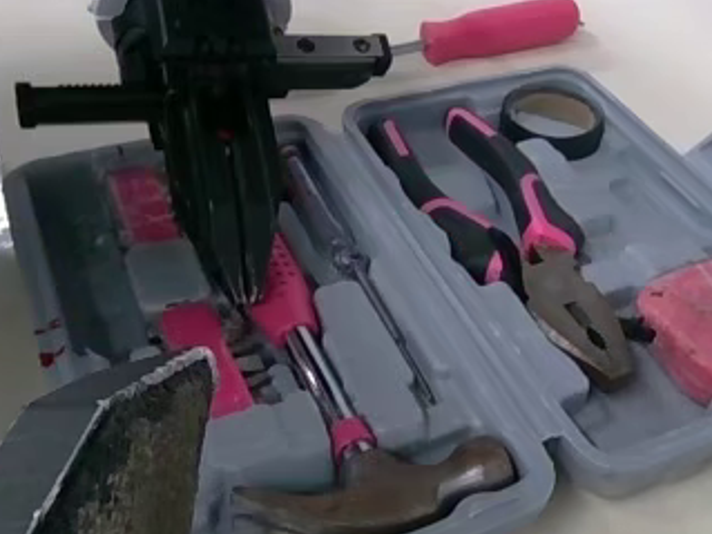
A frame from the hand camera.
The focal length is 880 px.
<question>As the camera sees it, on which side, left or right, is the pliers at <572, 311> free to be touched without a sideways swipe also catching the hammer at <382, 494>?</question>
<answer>Right</answer>
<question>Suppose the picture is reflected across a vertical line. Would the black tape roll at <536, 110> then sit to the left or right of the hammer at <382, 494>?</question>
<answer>Left</answer>
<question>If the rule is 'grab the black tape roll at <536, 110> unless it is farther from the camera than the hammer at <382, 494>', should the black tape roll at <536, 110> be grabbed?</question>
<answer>No</answer>
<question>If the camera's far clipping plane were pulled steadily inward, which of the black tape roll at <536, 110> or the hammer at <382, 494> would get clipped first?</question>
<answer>The black tape roll</answer>
